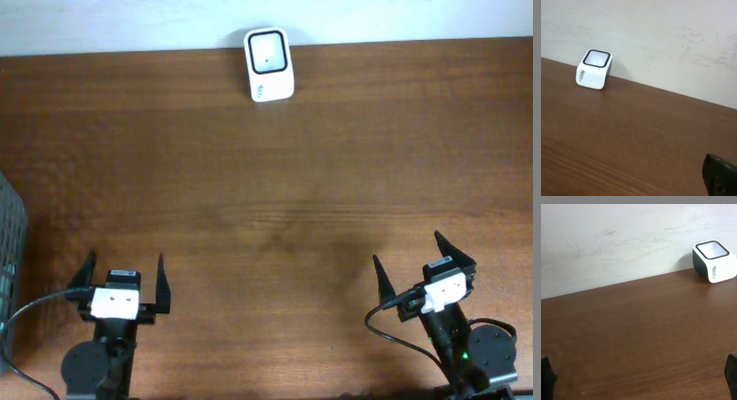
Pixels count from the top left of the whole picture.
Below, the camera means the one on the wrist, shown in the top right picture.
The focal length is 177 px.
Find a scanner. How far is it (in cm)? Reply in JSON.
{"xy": [594, 68], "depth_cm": 52.6}
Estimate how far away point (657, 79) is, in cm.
61.8
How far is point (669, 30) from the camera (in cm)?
53.7
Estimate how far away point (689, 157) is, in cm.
35.4
